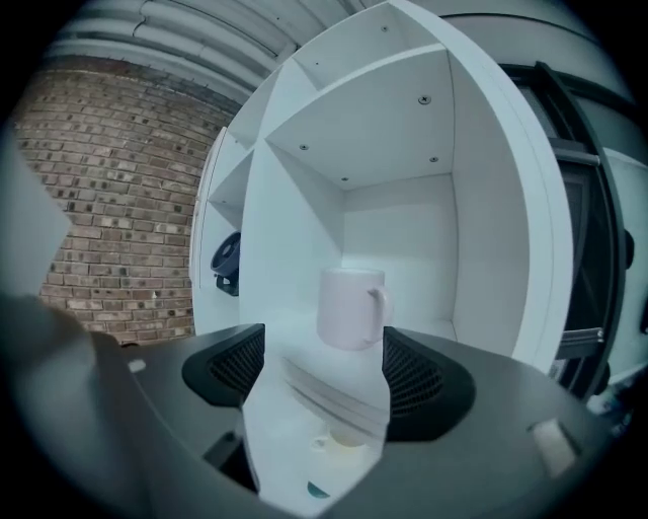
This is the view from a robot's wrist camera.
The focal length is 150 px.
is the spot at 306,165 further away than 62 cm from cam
No
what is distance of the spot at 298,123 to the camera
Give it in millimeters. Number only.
172
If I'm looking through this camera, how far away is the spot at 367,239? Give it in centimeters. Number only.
35.0
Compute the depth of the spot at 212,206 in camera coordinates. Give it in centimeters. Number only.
47.8
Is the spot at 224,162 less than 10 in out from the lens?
No
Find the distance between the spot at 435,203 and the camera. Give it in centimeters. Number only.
25.9
